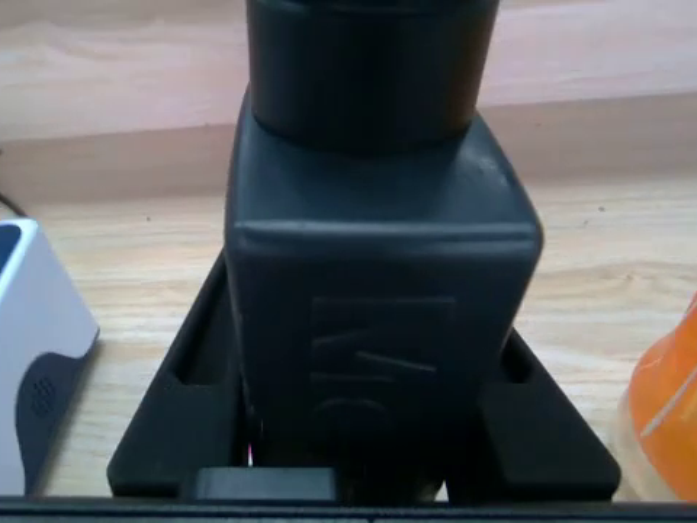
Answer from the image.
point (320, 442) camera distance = 7.5 centimetres
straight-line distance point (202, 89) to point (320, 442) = 39.8 centimetres
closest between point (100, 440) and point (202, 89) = Point (100, 440)
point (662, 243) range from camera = 25.6 centimetres
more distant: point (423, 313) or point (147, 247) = Point (147, 247)
